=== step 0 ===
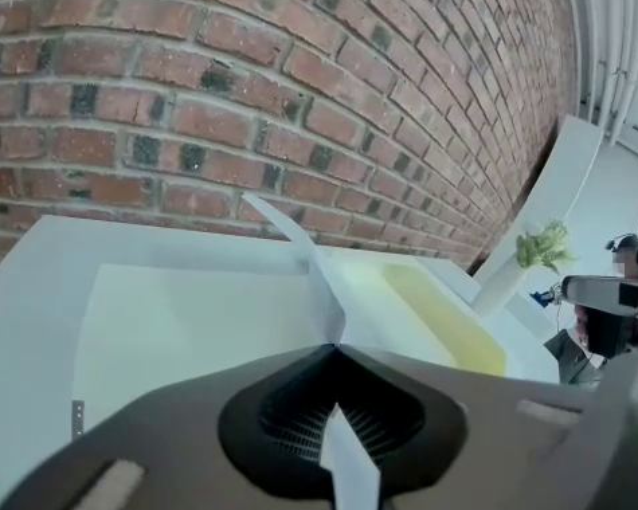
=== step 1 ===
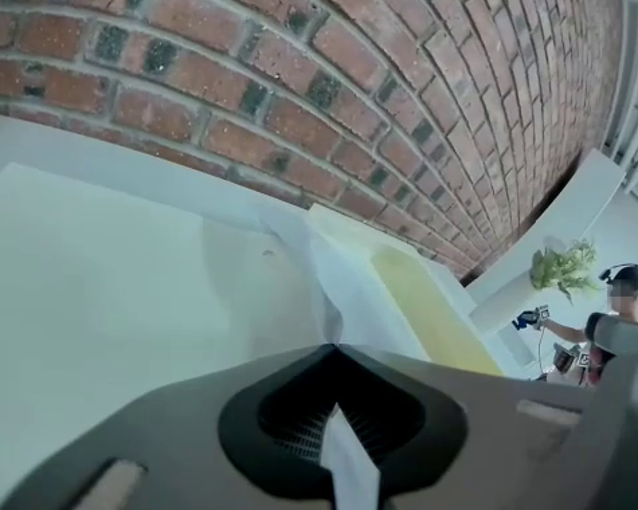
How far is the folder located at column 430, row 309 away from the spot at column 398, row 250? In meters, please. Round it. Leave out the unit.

0.10

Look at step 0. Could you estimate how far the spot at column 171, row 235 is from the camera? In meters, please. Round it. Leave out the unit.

0.28

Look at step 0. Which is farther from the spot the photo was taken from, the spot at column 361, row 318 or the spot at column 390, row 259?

spot at column 390, row 259

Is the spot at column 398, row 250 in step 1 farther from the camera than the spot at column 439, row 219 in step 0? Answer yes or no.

No.

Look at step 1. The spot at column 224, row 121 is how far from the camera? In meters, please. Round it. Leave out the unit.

0.22

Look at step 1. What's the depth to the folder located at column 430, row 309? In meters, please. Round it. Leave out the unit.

0.26

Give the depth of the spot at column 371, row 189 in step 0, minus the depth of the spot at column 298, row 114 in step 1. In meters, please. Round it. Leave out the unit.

0.18

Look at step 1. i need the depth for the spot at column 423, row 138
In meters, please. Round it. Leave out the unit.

0.32

